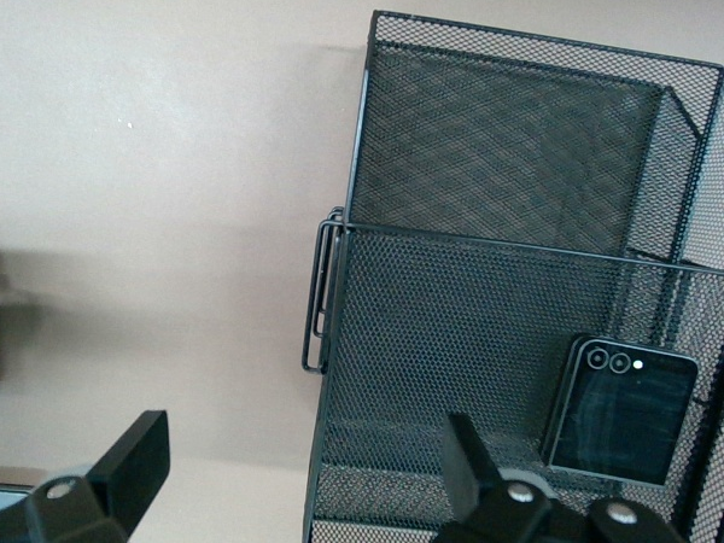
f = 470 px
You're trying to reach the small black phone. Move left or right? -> right
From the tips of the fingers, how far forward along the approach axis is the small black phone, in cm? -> 9.7
